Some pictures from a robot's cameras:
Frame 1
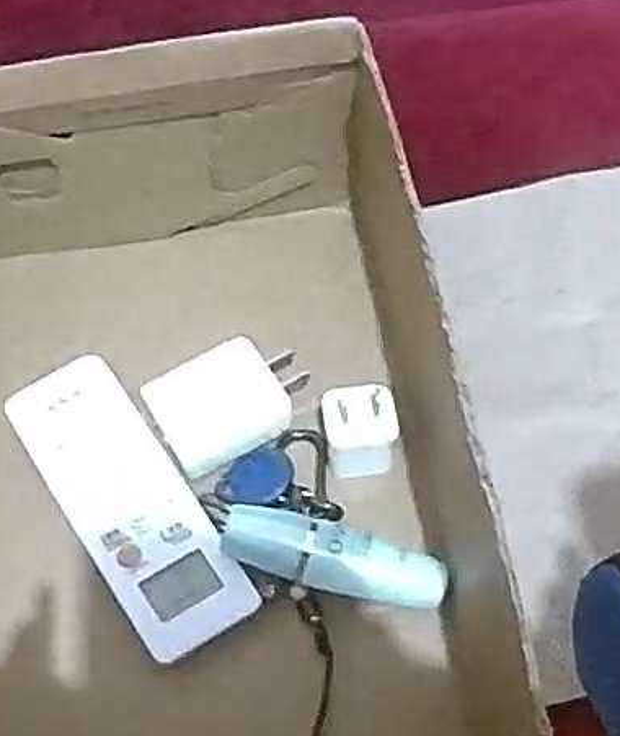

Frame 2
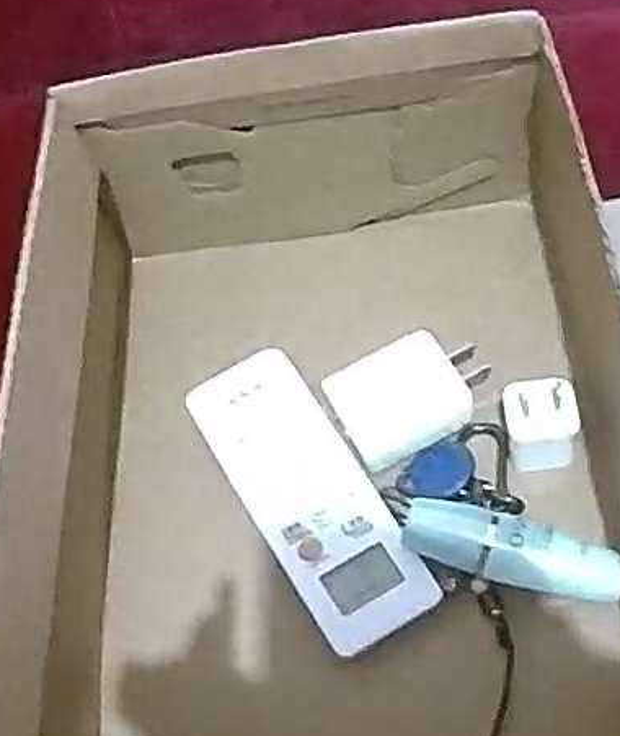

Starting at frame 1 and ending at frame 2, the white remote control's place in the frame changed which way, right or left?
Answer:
right
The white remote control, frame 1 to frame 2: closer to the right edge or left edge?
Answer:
right edge
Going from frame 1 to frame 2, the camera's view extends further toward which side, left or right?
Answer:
left
